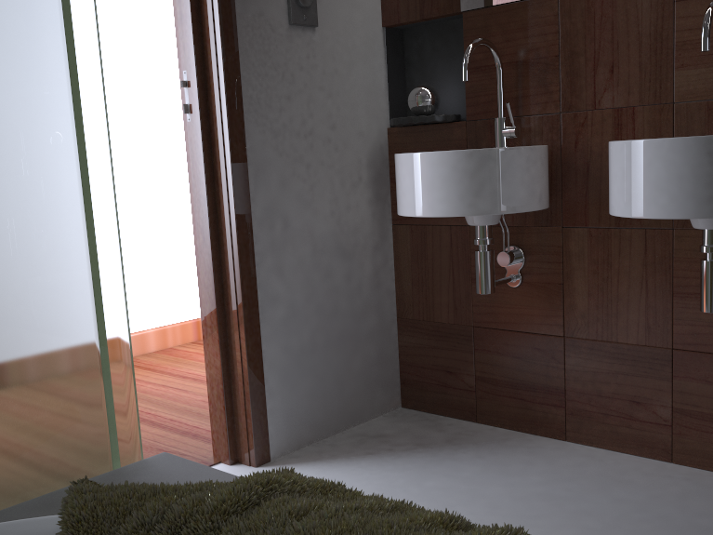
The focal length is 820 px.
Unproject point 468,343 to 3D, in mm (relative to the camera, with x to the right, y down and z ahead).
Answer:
(358, 243, 2612)

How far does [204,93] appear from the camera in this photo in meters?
2.26

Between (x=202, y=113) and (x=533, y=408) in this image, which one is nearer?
(x=202, y=113)

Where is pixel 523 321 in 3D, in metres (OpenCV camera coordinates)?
(0.50, 0.16, 2.46)

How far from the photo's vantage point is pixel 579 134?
227 centimetres

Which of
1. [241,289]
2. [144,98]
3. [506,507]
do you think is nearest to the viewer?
[506,507]

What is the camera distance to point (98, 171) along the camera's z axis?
1.13m

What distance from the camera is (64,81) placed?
3.59 feet

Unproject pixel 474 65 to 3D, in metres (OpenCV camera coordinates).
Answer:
(0.35, -0.60, 2.46)

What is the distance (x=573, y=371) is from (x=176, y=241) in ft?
7.46

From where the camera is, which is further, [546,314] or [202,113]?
[546,314]

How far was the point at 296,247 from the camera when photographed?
96.1 inches

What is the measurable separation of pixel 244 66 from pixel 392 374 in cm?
114

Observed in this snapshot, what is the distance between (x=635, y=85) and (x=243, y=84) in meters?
1.04

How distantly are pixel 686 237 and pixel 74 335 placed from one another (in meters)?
1.58

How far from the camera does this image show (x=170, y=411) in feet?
9.65

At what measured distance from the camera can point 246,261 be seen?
7.55ft

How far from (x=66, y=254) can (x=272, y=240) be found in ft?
4.19

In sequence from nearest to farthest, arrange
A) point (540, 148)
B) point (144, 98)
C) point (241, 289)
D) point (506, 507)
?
point (506, 507)
point (540, 148)
point (241, 289)
point (144, 98)

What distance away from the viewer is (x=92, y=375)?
114 centimetres

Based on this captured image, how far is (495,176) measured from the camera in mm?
2071

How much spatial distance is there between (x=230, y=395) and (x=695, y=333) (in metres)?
1.28

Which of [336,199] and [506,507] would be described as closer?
[506,507]
